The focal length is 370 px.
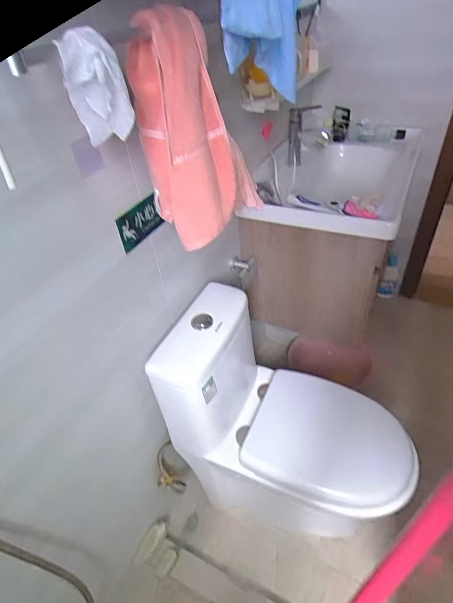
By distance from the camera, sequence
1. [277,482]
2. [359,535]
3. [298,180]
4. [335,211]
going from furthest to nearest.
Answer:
[298,180], [359,535], [335,211], [277,482]

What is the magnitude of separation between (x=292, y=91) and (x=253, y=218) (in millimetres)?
353

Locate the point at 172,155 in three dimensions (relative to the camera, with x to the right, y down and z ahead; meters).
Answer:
(-0.087, -0.235, 0.588)

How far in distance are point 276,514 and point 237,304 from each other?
73.4 cm

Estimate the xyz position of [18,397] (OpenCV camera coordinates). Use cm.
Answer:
(-42.8, 19.8, 75.2)

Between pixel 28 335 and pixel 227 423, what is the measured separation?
0.620 meters

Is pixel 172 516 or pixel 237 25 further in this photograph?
pixel 172 516

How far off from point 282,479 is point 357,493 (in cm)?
17.6

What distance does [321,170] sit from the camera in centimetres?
141.2

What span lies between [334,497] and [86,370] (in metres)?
0.658

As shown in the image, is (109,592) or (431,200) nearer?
(109,592)

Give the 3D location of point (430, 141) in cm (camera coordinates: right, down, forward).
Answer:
(80.2, -62.7, 143.6)

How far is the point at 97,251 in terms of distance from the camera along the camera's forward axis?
2.352ft

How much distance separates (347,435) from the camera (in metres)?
0.973

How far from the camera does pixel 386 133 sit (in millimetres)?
1495

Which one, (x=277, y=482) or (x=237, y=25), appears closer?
(x=237, y=25)

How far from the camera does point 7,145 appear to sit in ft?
1.765

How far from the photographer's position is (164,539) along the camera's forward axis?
114.1cm

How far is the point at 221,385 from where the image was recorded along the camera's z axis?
1126 millimetres

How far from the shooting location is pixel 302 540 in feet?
3.824

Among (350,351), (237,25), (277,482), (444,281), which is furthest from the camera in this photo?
(444,281)

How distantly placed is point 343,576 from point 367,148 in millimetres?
1470

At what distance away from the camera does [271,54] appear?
653 mm
